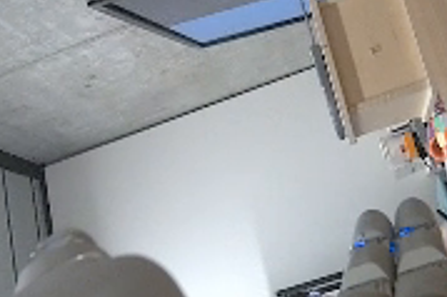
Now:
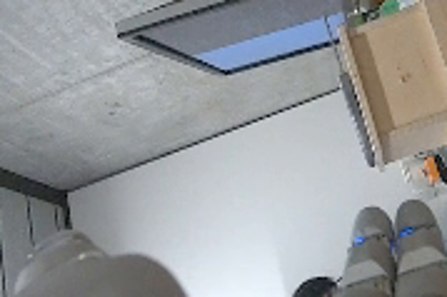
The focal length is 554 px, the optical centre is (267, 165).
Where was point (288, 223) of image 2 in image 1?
[267, 198]
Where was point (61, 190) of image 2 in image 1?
[37, 164]
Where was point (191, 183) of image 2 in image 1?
[170, 158]
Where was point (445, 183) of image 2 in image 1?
[422, 159]
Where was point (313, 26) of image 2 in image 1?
out of view
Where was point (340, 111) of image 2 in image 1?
[315, 84]
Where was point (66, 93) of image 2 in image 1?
[40, 64]
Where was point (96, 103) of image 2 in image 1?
[72, 75]
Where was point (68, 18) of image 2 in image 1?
out of view
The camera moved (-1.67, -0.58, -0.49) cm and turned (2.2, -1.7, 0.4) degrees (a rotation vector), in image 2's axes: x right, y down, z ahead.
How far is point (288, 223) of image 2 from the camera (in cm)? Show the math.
Same point in image 1: (267, 198)
Lens distortion: small
Corrected for the turn = (267, 198) rotated by (-2.2, 1.7, -0.4) degrees = (284, 219)
Disparity in x = 284 - 288 = -4 px, too small to triangulate
Depth ≈ 240.9 cm
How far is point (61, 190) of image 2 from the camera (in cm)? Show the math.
Same point in image 1: (37, 164)
Lens distortion: small
Corrected for the turn = (37, 164) rotated by (-2.2, 1.7, -0.4) degrees = (56, 187)
Disparity in x = 56 - 61 = -5 px, too small to triangulate
Depth ≈ 262.2 cm
